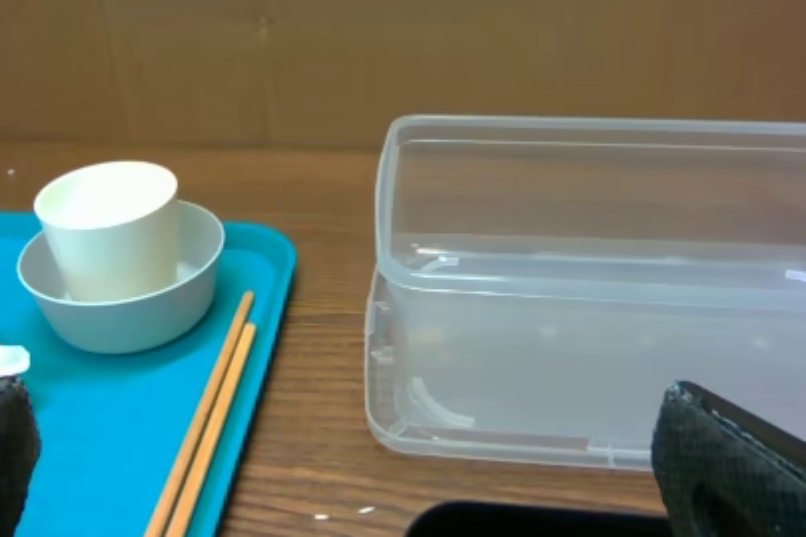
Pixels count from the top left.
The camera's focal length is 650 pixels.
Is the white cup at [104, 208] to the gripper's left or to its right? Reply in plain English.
Relative to the end effector, the white cup at [104, 208] falls on the left.
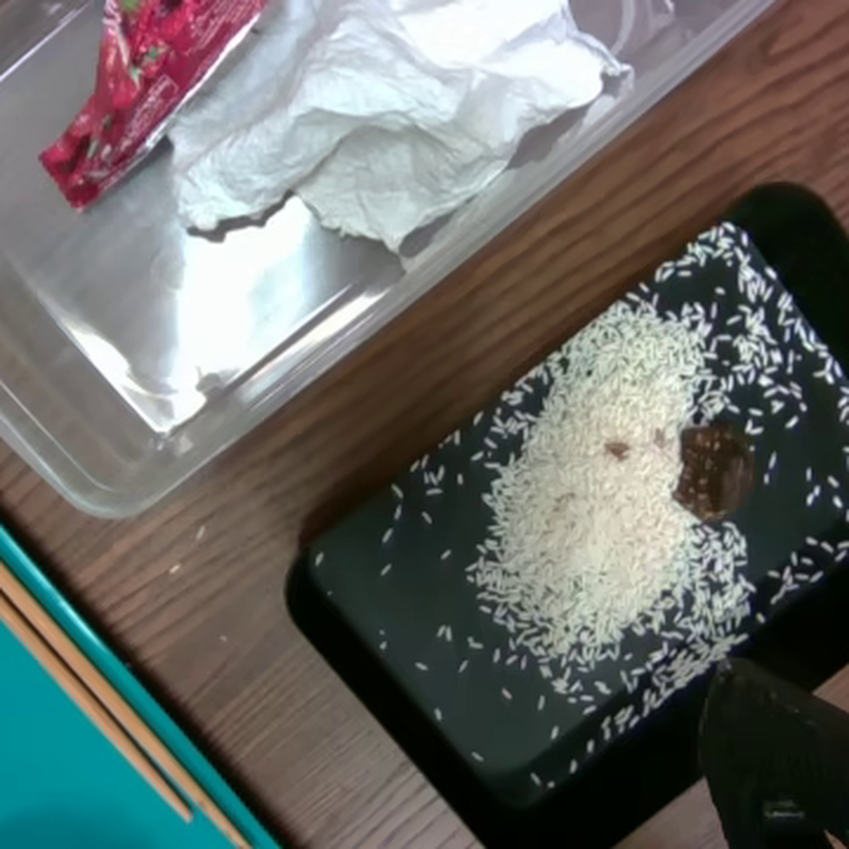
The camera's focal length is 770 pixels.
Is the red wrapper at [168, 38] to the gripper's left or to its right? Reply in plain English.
Relative to the end effector, the red wrapper at [168, 38] falls on the left.
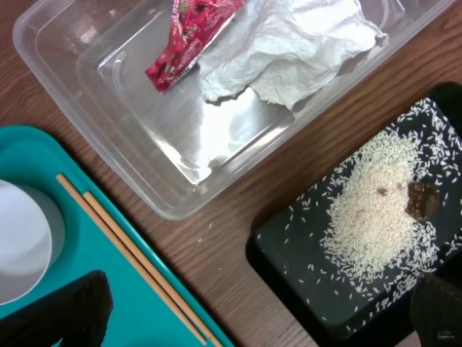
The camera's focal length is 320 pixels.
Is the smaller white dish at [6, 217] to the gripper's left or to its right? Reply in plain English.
Relative to the end effector, the smaller white dish at [6, 217] falls on the left.
